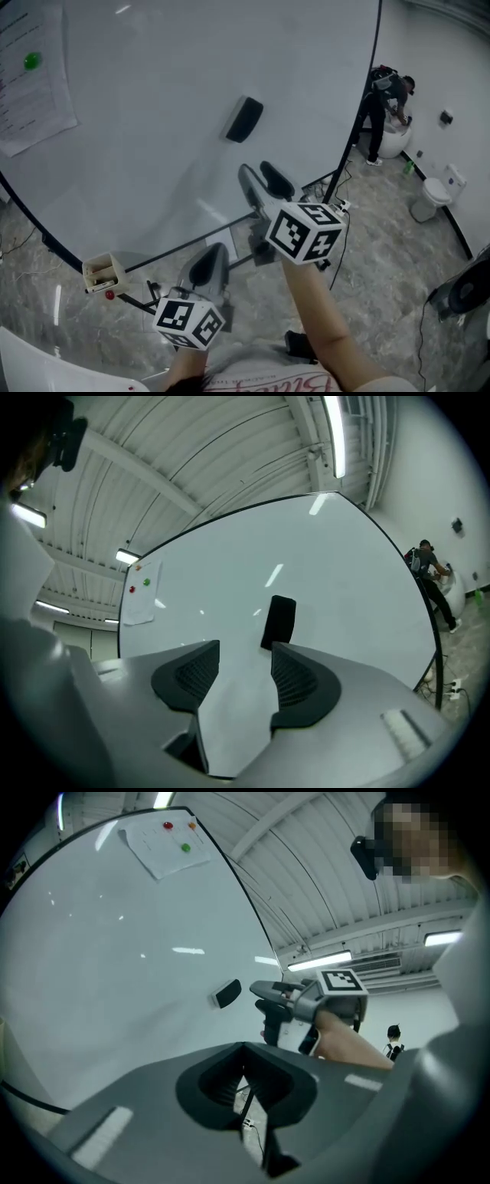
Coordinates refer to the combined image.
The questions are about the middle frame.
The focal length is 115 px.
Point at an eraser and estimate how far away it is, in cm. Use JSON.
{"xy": [280, 623], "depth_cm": 20.7}
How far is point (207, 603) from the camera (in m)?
0.278
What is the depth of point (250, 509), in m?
0.391
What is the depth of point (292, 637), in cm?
21.1
